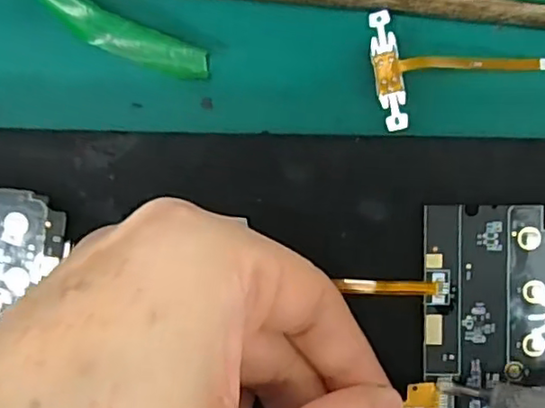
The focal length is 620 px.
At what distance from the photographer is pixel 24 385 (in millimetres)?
101

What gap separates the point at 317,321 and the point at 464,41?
3.88 inches

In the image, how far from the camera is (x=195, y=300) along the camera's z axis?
0.372 ft

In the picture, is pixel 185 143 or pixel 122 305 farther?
pixel 185 143

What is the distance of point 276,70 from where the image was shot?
0.642 feet

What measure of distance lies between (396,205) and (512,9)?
0.067 metres

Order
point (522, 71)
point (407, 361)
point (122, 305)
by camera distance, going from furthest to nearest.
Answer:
1. point (522, 71)
2. point (407, 361)
3. point (122, 305)

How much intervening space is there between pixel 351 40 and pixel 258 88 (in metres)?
0.032

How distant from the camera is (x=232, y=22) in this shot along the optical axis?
196mm

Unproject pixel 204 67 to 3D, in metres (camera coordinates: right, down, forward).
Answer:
(-0.020, -0.042, 0.199)

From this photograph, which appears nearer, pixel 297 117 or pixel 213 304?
pixel 213 304

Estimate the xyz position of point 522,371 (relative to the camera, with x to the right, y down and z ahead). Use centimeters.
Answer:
(6.6, 4.4, 15.6)

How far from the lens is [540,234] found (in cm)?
15.7

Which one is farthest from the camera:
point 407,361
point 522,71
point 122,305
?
point 522,71

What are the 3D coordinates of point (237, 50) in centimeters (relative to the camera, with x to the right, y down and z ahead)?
(-1.0, -4.7, 19.7)

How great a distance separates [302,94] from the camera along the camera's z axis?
195 millimetres

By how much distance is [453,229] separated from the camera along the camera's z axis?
16.1cm

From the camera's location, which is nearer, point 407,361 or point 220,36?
point 407,361

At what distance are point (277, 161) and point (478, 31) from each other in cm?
7.7

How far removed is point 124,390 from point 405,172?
96mm

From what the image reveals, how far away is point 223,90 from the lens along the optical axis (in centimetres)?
19.8

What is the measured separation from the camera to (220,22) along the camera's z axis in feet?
0.645

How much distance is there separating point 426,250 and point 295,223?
0.118ft
